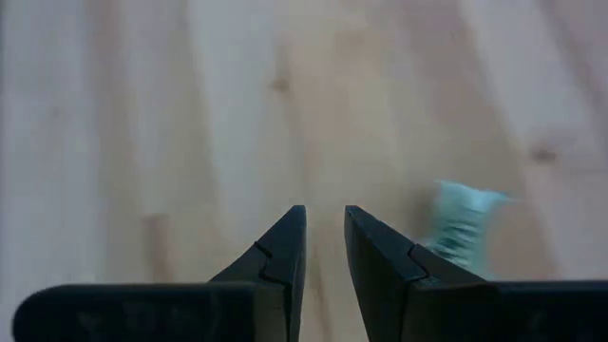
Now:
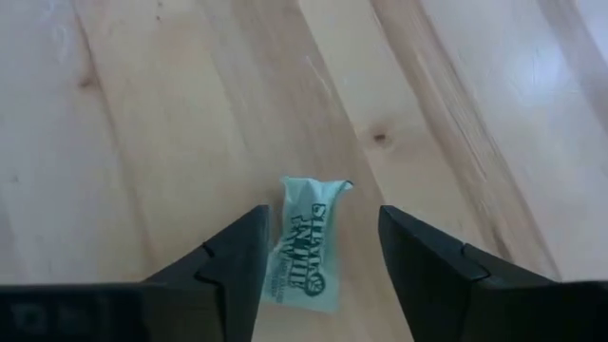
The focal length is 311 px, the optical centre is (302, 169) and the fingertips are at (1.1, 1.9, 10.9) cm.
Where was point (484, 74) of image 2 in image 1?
out of view
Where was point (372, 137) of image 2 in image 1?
[538, 152]
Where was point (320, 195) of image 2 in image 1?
[472, 202]
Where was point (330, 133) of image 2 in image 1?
[489, 144]
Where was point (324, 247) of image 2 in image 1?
[474, 250]
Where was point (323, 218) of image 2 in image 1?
[475, 224]
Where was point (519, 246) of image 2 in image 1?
out of view
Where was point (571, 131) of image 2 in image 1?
out of view
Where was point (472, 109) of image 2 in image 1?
out of view
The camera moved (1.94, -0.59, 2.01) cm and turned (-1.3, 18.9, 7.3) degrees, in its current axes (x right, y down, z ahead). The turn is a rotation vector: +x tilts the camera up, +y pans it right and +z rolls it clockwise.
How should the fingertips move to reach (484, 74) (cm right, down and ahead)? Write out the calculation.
Match in image 1: out of view, so can't triangulate
Estimated depth ≈ 14.2 cm
Right of the camera = (x - centre x) × depth / focal length = (484 - 302) × 14.2 / 311 = 8.3 cm
Down from the camera = (y - centre y) × depth / focal length = (74 - 169) × 14.2 / 311 = -4.3 cm
Offset = (right, down, depth) - fingertips = (8.3, -4.3, 14.2) - (1.1, 1.9, 10.9) = (7.2, -6.2, 3.3) cm
Between the fingers? no
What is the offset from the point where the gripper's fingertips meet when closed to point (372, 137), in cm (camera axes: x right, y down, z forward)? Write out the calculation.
Match in image 1: (538, 152)
Lens distortion: small
With the camera's turn undone = (538, 152) rotated by (1.3, -18.9, -7.3) degrees = (402, 129)
Disparity in x = 402 - 372 = 30 px
Pixels from centre = 402 - 302 = 100 px
Depth = (focal length × move right - pixels from centre × move ahead) / disparity = (311 × 1.94 - 100 × 2.01) / 30 = (603.34 - 201) / 30 = 402.34 / 30 = 13.4 cm
Right of the camera = (x - centre x) × depth / focal length = (372 - 302) × 13.4 / 311 = 3.0 cm
Down from the camera = (y - centre y) × depth / focal length = (137 - 169) × 13.4 / 311 = -1.4 cm
Offset = (right, down, depth) - fingertips = (3.0, -1.4, 13.4) - (1.1, 1.9, 10.9) = (1.9, -3.3, 2.5) cm
Between the fingers? no
